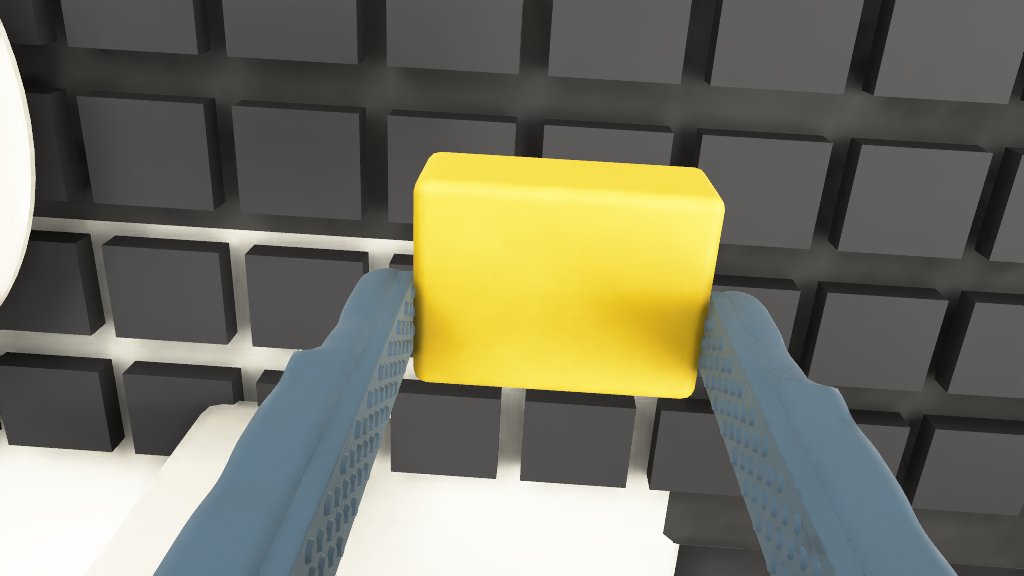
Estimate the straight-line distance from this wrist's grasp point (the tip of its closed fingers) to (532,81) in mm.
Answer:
110

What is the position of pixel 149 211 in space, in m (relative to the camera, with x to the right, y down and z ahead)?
(-0.125, -0.026, 0.275)

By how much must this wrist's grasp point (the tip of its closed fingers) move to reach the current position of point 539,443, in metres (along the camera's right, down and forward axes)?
(0.000, 0.051, 0.127)

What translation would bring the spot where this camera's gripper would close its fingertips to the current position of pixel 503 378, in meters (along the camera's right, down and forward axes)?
(-0.011, 0.013, -0.001)

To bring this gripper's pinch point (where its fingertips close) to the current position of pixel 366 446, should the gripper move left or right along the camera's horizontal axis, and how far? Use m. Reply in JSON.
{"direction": "left", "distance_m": 0.032}

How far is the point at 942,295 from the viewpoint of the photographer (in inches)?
10.59

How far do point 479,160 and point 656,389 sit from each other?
60mm

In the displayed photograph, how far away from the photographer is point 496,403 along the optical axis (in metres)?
0.288

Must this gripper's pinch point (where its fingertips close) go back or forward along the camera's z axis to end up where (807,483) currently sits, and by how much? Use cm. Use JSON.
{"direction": "back", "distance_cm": 6.3}

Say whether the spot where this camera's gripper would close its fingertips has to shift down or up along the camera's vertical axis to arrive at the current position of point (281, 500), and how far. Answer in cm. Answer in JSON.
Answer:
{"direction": "down", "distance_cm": 1.9}

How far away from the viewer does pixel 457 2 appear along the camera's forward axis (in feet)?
0.768

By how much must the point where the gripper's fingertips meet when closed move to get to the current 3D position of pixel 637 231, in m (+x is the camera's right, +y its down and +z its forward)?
(0.014, -0.017, -0.015)

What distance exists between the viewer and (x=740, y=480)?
13.1cm

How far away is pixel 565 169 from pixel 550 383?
0.146 ft

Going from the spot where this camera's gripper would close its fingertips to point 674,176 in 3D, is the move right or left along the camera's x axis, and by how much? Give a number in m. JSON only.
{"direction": "right", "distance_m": 0.023}

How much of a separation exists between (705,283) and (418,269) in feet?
0.186

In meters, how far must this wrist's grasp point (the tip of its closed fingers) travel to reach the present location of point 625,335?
0.015

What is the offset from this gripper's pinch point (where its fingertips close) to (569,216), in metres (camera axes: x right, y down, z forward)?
(0.001, -0.020, -0.016)

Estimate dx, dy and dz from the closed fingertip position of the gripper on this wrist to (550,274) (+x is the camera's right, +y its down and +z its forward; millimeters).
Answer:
(-2, -9, -11)

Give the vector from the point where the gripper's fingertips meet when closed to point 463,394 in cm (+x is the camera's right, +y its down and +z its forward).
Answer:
(-2.7, 3.3, 12.2)
